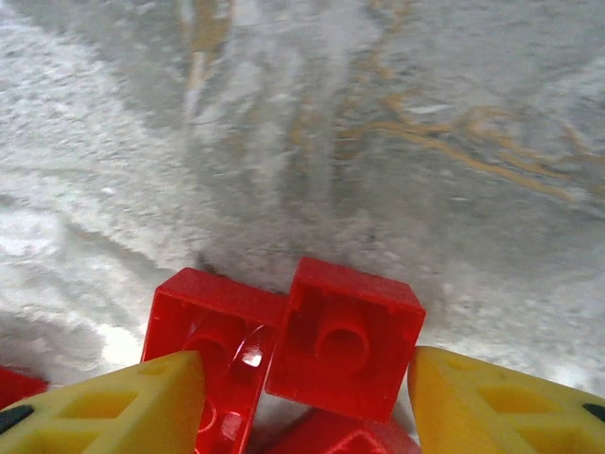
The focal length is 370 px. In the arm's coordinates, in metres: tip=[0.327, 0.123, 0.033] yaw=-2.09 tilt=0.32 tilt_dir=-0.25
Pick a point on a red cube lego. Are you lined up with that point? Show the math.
Red cube lego: pixel (322, 432)
Going straight down, the gripper lands at: (307, 367)
Offset right in the image ≈ 0.003 m
Offset up in the image ≈ -0.029 m
Image right, in the arm's axes = (cos(yaw), sin(yaw)) = (cos(-2.09), sin(-2.09)) = (-0.496, -0.868)
Image up, in the arm's axes = (-sin(yaw), cos(yaw)) = (0.868, -0.496)
Move = offset right × image right + offset up × image up = 0.003 × (-0.496, -0.868) + (-0.029) × (0.868, -0.496) = (-0.027, 0.012) m
Target = tip + move = (0.327, 0.123) + (-0.027, 0.012) = (0.300, 0.135) m
Length of the move = √((-0.027)² + 0.012²) = 0.030 m
Lined up (within 0.02 m)? 0.030 ≥ 0.02, so no
